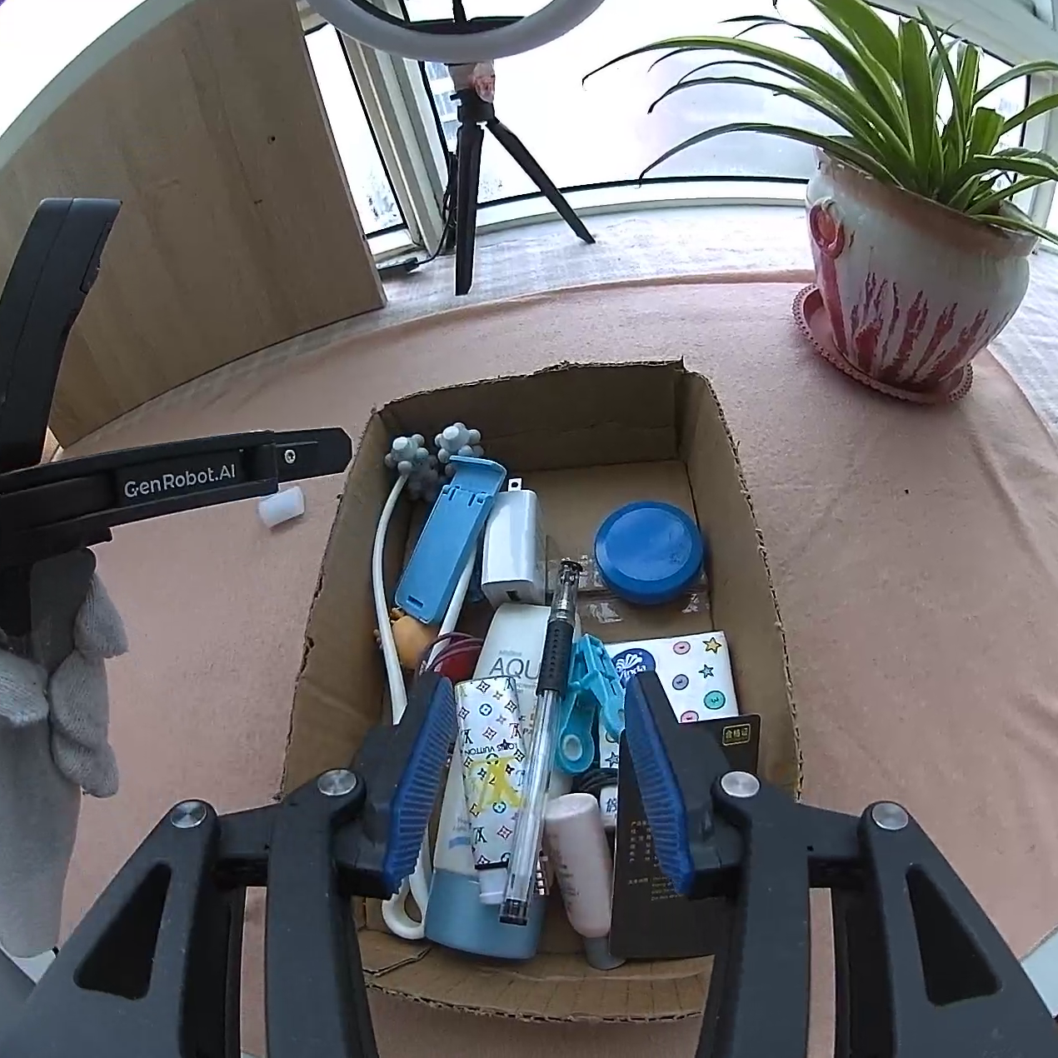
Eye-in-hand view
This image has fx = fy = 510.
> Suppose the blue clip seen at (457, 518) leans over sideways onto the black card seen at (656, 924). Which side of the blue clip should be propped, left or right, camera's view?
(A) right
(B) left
(A)
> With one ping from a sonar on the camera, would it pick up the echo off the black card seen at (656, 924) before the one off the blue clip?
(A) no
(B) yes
(B)
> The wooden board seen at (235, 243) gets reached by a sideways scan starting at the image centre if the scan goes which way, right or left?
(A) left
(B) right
(A)
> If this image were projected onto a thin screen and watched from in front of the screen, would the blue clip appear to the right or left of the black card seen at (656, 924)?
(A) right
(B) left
(B)
